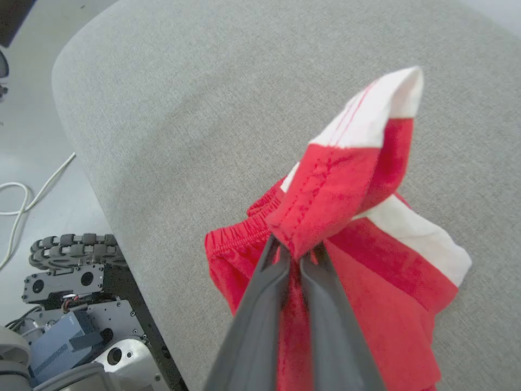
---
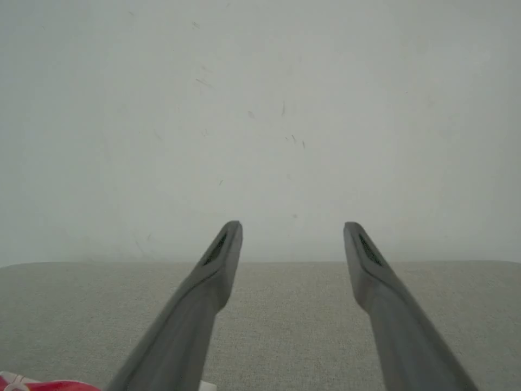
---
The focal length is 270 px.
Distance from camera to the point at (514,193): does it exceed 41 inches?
No.
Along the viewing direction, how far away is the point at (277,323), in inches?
Roughly 11.7 inches from the viewpoint.
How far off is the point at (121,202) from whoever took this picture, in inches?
Maybe 25.3 inches.
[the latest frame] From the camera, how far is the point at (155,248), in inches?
Approximately 26.5 inches.
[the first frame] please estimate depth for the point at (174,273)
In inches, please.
Roughly 10.2 inches.
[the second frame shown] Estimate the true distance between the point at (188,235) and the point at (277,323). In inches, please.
About 15.6 inches apart.
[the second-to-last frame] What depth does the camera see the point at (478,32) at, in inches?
Around 10.2 inches.
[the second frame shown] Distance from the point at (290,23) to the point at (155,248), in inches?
About 22.3 inches.
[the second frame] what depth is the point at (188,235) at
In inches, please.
25.4 inches, roughly.
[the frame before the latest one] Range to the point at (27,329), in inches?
Maybe 20.9 inches.
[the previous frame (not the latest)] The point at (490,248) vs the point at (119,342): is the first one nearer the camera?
Yes.
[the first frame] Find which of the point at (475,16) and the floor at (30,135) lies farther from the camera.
It would be the floor at (30,135).
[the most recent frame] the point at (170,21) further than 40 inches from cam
No.
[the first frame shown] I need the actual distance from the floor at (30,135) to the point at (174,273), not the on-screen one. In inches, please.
Around 37.5 inches.
